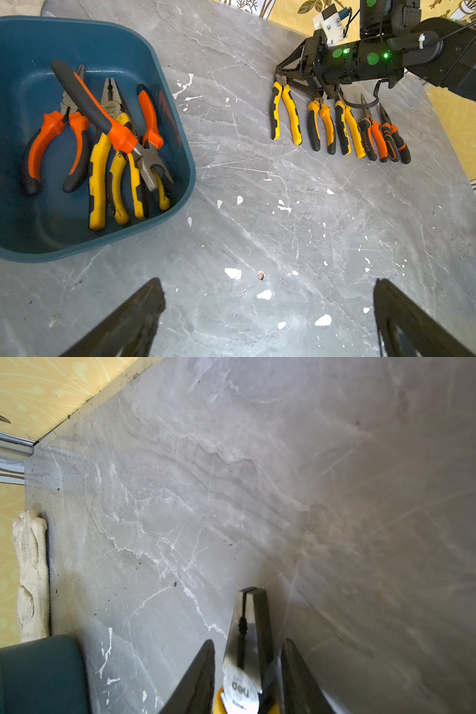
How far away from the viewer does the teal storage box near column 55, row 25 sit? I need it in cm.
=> roughly 24.1 cm
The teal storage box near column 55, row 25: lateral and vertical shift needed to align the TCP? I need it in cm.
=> left by 23.7 cm, up by 11.3 cm
